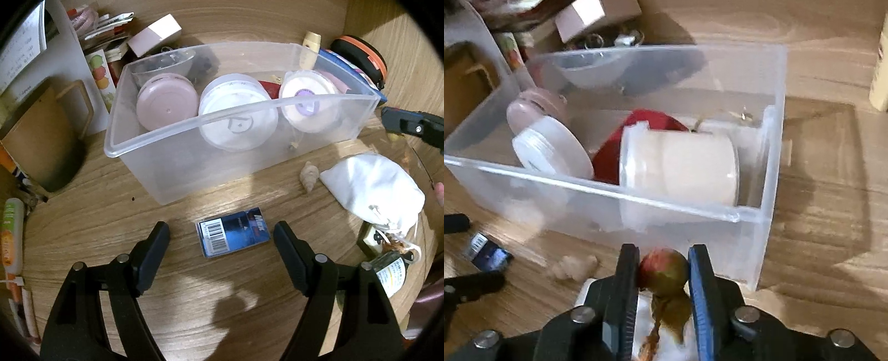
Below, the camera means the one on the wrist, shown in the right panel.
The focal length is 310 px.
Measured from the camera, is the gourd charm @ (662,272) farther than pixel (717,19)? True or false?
False.
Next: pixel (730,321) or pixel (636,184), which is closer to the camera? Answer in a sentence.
In the depth comparison of pixel (730,321) and pixel (636,184), the closer one is pixel (730,321).
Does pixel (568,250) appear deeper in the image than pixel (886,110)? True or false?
False.
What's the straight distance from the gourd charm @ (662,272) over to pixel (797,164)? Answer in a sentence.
Pixel (797,164) lies at a distance from the gourd charm @ (662,272) of about 17.9 cm.
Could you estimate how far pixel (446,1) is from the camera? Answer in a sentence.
The distance from the camera to pixel (446,1) is 24.6 cm.
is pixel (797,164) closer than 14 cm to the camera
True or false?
False.
